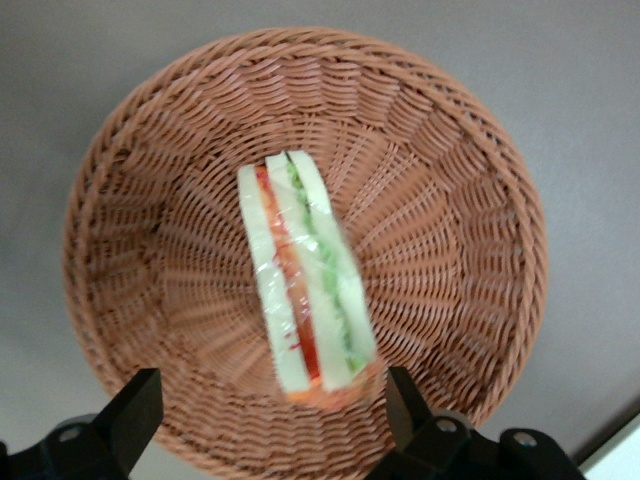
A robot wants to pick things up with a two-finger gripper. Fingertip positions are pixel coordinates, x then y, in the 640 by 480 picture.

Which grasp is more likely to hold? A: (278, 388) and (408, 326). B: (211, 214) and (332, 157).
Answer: A

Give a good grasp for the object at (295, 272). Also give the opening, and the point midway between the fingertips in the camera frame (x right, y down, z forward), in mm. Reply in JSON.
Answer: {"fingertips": [[244, 333], [396, 292]], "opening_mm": 77, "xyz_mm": [-2, 33, 188]}

